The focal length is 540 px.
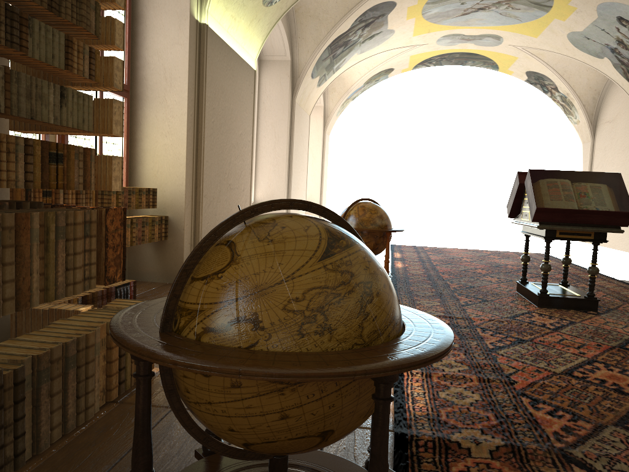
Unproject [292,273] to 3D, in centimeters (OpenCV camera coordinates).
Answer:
(-7, 9, 174)

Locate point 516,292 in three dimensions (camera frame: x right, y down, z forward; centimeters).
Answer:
(332, 74, 892)

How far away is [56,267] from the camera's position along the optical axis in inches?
139

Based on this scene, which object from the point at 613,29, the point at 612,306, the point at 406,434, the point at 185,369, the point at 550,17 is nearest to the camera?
the point at 185,369

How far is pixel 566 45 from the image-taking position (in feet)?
60.2

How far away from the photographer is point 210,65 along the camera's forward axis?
341 inches

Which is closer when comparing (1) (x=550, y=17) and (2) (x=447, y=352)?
(2) (x=447, y=352)

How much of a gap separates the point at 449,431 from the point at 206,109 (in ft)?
21.9

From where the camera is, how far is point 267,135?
52.0 ft

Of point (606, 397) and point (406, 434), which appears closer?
point (406, 434)

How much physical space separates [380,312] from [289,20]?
14.6m

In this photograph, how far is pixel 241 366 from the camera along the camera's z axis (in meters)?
1.50

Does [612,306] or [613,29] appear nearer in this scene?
[612,306]

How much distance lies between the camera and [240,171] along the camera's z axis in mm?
10777

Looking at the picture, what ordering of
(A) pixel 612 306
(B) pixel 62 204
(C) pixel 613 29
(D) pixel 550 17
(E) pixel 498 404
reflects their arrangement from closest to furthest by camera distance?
(E) pixel 498 404
(B) pixel 62 204
(A) pixel 612 306
(C) pixel 613 29
(D) pixel 550 17

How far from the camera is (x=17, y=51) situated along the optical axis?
304 centimetres

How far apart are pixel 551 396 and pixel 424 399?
1033mm

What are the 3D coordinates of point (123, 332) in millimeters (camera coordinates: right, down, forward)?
(-626, 280, 1789)

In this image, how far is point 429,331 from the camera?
1999mm

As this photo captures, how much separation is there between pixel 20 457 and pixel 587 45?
769 inches

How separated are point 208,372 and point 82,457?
6.15ft

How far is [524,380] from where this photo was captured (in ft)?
14.6

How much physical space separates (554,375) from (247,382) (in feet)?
12.4
